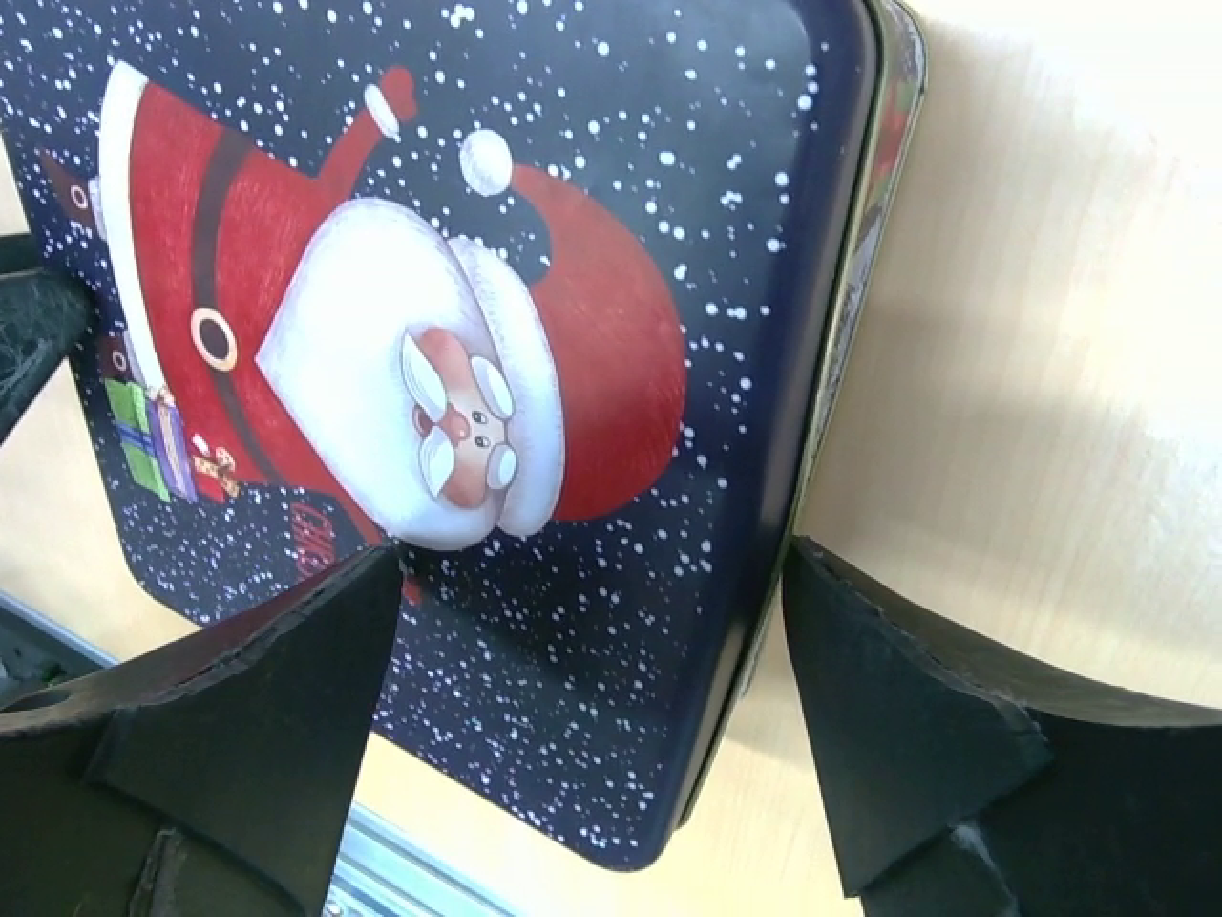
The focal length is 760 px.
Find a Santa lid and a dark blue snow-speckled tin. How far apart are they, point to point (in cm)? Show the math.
Santa lid: at (604, 316), depth ~ 11.1 cm
Dark blue snow-speckled tin: at (478, 281), depth ~ 11.9 cm
Difference in the image plane ~ 2.1 cm
Depth difference = 11.9 - 11.1 = 0.8 cm
Total distance = sqrt(difference in the image plane**2 + depth difference**2) = sqrt(2.1**2 + 0.8**2) = 2.2 cm
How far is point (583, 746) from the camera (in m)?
0.149
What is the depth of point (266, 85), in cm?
12.3
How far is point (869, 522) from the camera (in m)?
0.171
